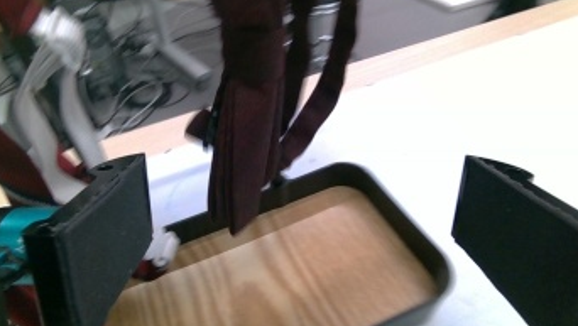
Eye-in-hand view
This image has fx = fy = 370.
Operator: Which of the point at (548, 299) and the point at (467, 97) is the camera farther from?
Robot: point at (467, 97)
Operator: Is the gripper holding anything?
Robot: No, the gripper's black fingers are open with nothing clasped between them.
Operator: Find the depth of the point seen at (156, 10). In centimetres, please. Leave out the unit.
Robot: 154.6
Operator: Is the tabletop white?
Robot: Yes, the tabletop is white.
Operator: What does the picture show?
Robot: A dark maroon piece of fabric hangs over a black-rimmed tray with a light brown base on a white table, with black gripper fingers at both sides.
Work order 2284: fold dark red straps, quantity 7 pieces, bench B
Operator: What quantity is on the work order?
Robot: 7 pieces
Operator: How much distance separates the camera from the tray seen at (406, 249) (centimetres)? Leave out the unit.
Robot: 21.8
